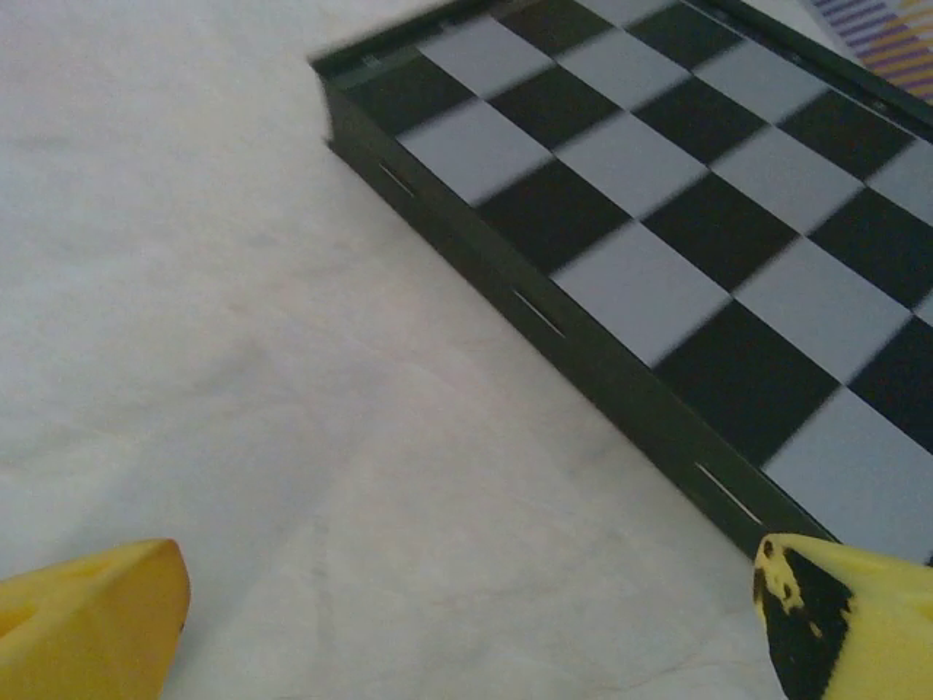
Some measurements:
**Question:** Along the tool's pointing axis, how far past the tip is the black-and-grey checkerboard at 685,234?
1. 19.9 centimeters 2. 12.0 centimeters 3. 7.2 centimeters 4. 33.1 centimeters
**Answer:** 2

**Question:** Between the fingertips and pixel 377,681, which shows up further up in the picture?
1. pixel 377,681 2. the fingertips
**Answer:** 2

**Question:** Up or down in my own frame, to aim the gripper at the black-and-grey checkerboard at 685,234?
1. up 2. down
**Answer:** 1

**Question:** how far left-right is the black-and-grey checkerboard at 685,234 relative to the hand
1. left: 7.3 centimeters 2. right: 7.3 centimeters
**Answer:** 2

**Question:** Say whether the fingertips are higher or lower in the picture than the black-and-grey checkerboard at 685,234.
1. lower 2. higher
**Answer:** 1

